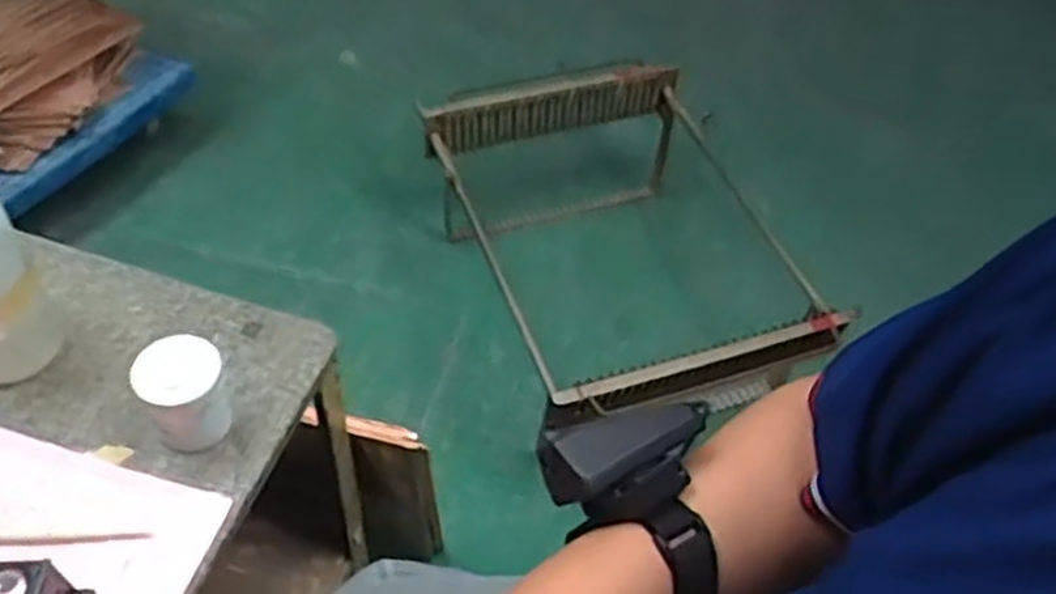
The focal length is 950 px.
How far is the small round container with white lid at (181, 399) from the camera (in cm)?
65.0
